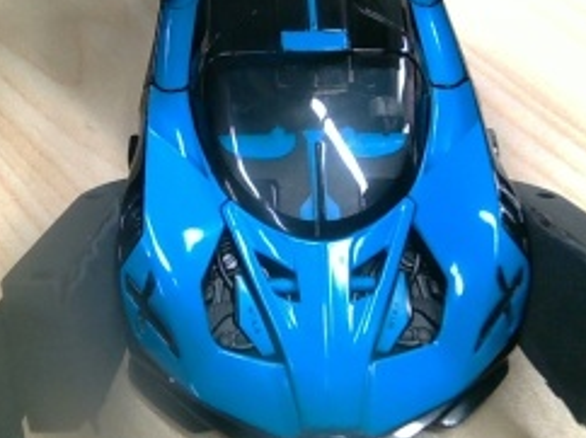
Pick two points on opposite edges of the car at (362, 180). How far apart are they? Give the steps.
True size ~ 5.8 cm
Opposite edges: (129, 180), (507, 180)
Size in pixels = 507 - 129 = 378 px
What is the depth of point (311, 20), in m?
0.08
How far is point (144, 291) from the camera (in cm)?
7.3
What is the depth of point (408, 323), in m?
0.07
